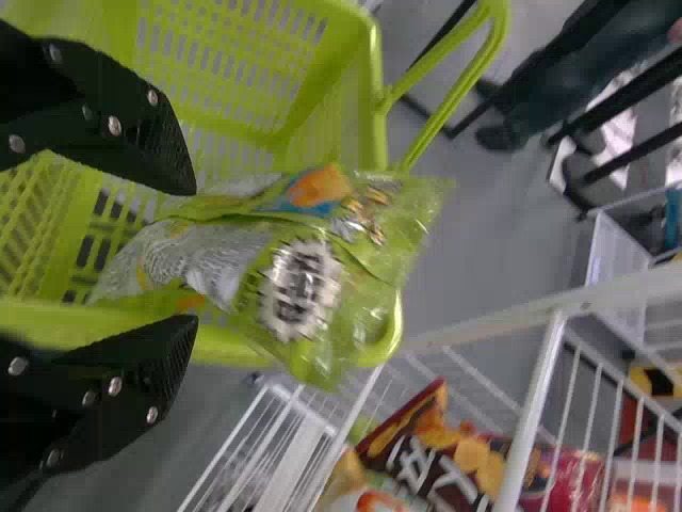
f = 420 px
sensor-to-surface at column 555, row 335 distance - 31.4 cm
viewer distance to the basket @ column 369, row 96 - 32.6 cm
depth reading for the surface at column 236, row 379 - 111.0 cm
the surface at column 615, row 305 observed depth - 29.6 cm
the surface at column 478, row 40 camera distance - 213.4 cm
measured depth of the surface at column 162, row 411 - 14.1 cm
